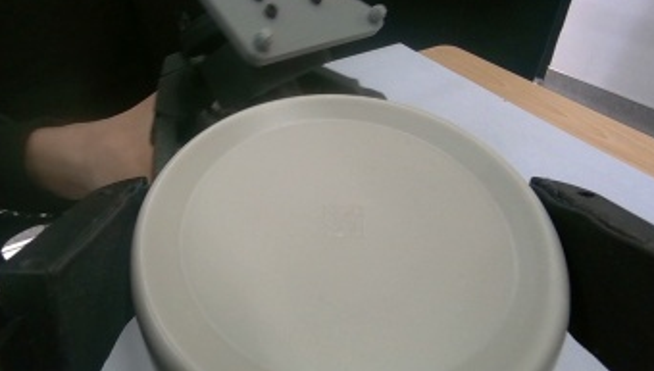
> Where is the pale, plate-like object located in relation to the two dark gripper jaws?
Between the two jaws
> I want to know how far the spot at column 47, row 147 is from the camera. Round it. Don't use digits.
Nine inches.
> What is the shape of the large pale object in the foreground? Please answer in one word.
Round
> Estimate the distance from the camera to the round cream lid at pixel column 349, row 250. Round it. Don't use digits.
Three inches.
> How far from the camera would you say the spot at column 202, row 170 is? Round it. Don't use digits.
Three inches.
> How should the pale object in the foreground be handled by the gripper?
It should be held securely by opposite sides of its rim and kept level.
